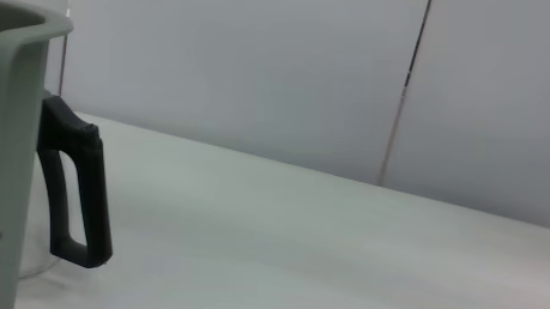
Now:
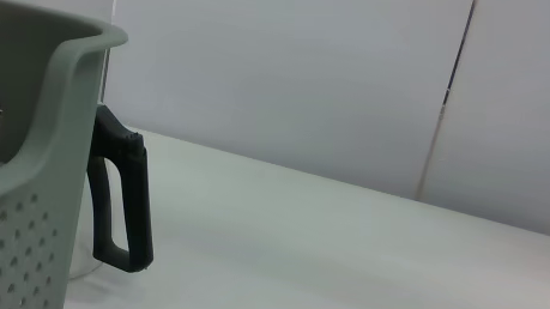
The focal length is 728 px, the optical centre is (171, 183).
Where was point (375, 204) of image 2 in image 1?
[338, 190]
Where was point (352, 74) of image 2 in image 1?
[314, 59]
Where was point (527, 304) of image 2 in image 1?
[489, 288]
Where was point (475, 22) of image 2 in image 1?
[434, 5]
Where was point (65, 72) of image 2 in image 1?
[1, 65]
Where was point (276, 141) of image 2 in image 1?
[238, 128]
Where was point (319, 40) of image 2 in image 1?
[280, 24]
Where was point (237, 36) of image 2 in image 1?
[198, 21]
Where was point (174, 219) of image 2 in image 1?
[135, 211]
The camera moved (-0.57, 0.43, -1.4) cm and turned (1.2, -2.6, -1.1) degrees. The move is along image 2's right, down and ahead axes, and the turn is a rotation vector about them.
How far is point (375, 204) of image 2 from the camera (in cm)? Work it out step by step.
Match in image 1: (338, 190)
Lens distortion: small
Corrected for the turn = (338, 190) rotated by (-1.2, 2.6, 1.1) degrees = (373, 209)
Disparity in y = 209 - 204 = 5 px, too small to triangulate
Depth: about 77.0 cm
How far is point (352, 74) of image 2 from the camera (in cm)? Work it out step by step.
Match in image 1: (314, 59)
Lens distortion: small
Corrected for the turn = (314, 59) rotated by (-1.2, 2.6, 1.1) degrees = (350, 77)
Disparity in y = 77 - 74 = 3 px, too small to triangulate
Depth: about 81.7 cm
